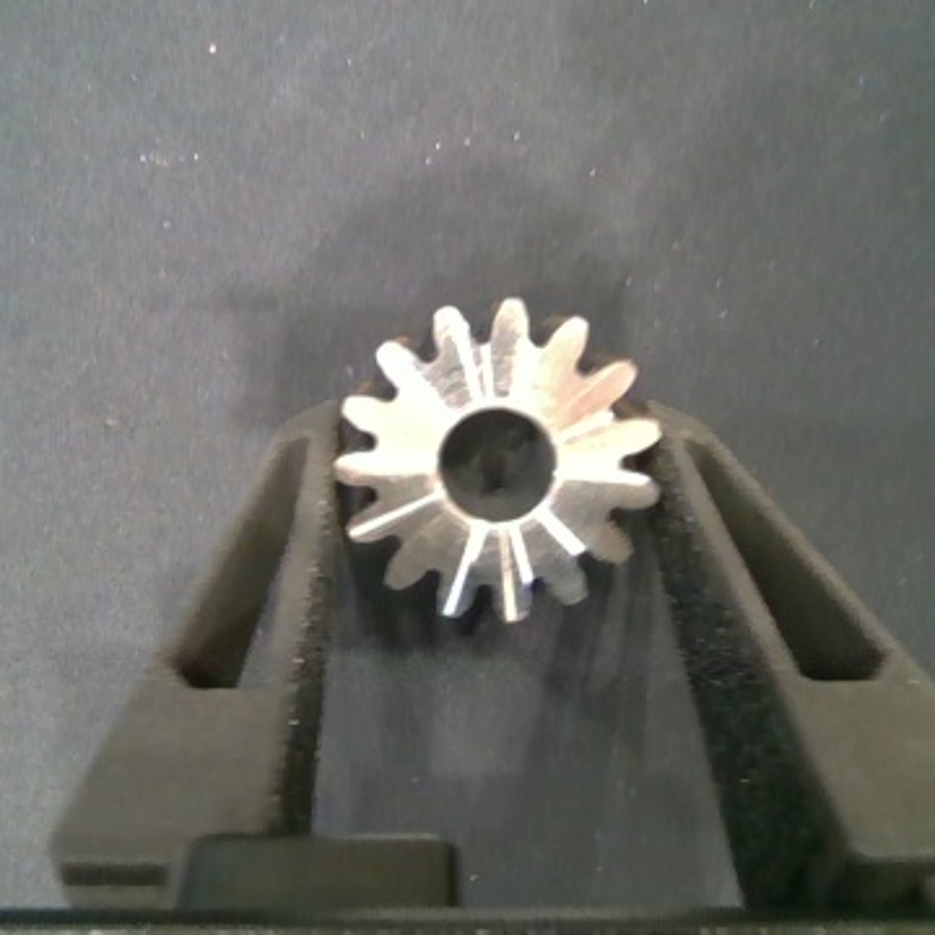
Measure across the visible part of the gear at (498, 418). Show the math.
Actual span ≈ 3.8 cm
Edges: (491, 584), (503, 304)
Apparent span = √((503 − 491)² + (584 − 304)²) = 280 px
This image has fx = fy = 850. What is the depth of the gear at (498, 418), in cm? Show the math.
Depth = focal length × actual span / apparent span = 850 × 3.8 / 280 = 11.5 cm
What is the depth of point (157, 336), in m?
0.134
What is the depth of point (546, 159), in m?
0.127
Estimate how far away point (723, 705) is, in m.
0.089
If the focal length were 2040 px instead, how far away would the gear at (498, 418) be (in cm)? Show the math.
Depth = focal length × actual span / apparent span = 2040 × 3.8 / 280 = 27.7 cm
